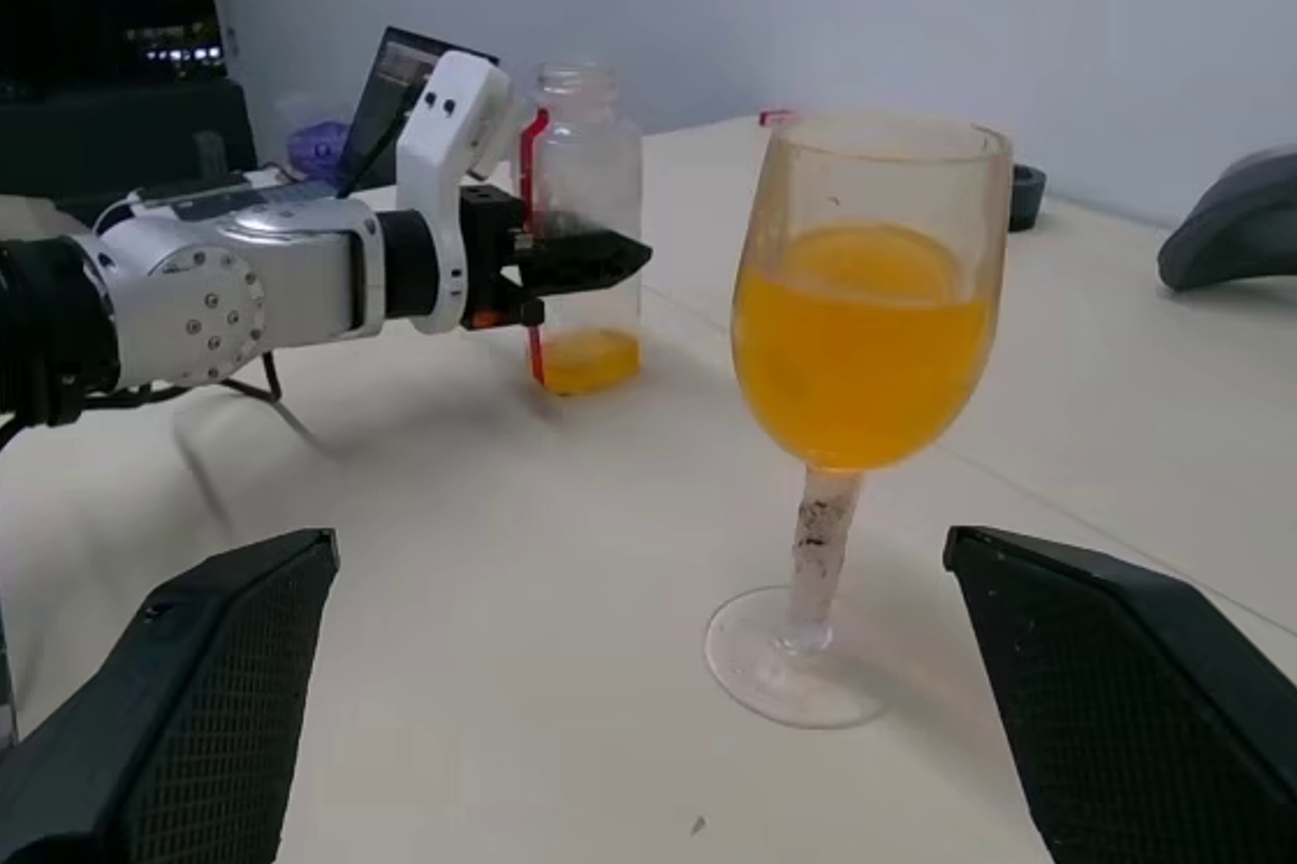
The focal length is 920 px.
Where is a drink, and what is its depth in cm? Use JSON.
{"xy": [865, 337], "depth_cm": 21.6}
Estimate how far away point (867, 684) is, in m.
0.30
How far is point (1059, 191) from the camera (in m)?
0.70
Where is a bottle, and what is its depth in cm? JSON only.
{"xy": [587, 167], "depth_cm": 41.2}
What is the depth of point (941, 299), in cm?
21.3
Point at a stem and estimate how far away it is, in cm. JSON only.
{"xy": [827, 506], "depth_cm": 26.3}
